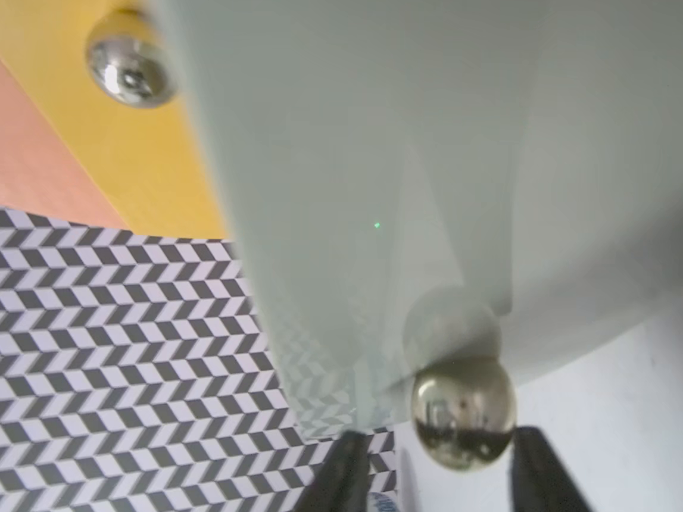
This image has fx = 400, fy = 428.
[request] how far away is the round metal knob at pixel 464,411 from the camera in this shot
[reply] Roughly 78 mm from the viewpoint.
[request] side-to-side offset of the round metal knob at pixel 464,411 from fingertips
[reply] Roughly 8 mm to the right for the round metal knob at pixel 464,411.
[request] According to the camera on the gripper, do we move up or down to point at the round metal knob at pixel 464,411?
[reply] The gripper should go up.
